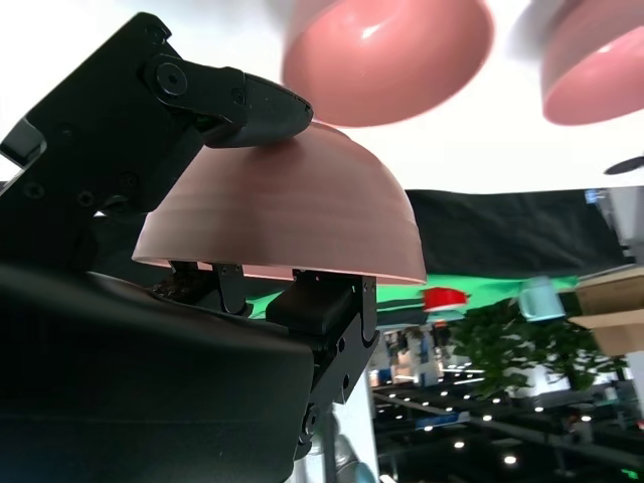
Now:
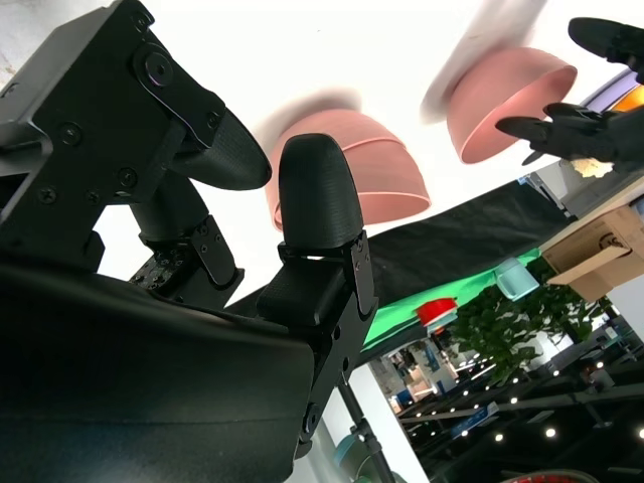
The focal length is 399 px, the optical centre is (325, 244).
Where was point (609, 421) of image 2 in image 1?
[572, 471]
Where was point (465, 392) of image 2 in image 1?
[443, 393]
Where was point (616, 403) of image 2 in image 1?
[586, 459]
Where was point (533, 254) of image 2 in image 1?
[570, 282]
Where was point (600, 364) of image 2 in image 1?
[586, 418]
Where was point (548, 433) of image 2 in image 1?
[508, 459]
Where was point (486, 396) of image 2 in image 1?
[462, 404]
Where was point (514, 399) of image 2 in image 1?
[488, 417]
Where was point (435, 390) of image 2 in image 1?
[416, 380]
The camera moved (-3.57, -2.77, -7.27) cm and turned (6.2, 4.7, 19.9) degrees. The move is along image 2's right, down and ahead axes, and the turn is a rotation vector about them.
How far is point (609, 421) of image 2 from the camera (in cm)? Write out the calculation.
In image 1: (572, 471)
Lens distortion: small
Without the rotation = (572, 471) rotated by (-6.2, -4.7, -19.9) degrees = (610, 421)
Parallax in x = 610 - 609 = 1 px, too small to triangulate
Depth by eye ≈ 421.1 cm
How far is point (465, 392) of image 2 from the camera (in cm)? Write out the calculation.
In image 1: (443, 393)
Lens distortion: small
Without the rotation = (443, 393) rotated by (-6.2, -4.7, -19.9) degrees = (464, 394)
Parallax in y = 394 - 392 = 2 px, too small to triangulate
Depth by eye ≈ 518.3 cm
